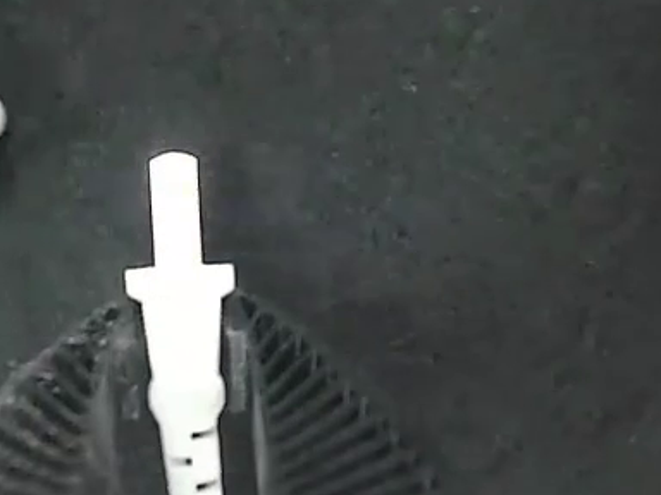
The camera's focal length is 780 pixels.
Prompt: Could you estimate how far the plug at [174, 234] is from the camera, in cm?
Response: 10.6 cm

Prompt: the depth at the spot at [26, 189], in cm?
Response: 11.4 cm

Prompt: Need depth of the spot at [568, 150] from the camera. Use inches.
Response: 5.2 in

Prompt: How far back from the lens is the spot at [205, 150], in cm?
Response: 11.8 cm

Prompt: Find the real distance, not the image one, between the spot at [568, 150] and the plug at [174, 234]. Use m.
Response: 0.066 m

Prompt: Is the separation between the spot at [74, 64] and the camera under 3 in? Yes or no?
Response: no

